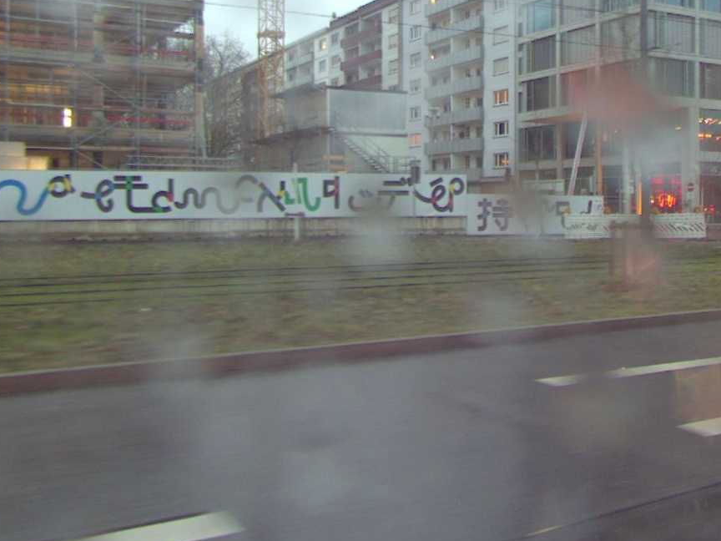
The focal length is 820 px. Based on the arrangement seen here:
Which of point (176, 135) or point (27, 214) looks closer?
point (27, 214)

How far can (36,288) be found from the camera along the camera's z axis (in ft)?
44.5

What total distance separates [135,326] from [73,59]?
35882 mm

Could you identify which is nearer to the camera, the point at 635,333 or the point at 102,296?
the point at 635,333

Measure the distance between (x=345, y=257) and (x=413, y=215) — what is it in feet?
68.8

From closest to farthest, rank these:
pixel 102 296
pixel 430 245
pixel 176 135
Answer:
1. pixel 102 296
2. pixel 430 245
3. pixel 176 135

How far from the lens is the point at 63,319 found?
9.67m

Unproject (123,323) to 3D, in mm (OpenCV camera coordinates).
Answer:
(-2528, 530, 8988)

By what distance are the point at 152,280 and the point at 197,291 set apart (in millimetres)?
2252

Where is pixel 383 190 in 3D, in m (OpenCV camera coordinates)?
(1.14, -3.76, 39.95)

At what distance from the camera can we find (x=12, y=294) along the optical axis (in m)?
13.0

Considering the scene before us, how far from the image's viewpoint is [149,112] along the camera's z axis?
147ft

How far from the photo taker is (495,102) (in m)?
77.7

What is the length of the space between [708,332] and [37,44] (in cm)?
4057

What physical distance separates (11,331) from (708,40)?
60.2 m

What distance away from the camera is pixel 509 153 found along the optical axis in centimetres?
7630

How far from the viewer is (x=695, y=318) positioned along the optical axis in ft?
31.3

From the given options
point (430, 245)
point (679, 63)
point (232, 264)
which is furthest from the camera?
point (679, 63)

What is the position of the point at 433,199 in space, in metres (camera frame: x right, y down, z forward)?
(3.67, -3.38, 40.87)

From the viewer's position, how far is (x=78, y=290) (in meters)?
13.3

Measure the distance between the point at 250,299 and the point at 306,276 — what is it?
3.01 meters

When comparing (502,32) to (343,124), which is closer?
(343,124)

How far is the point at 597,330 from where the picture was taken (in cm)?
897
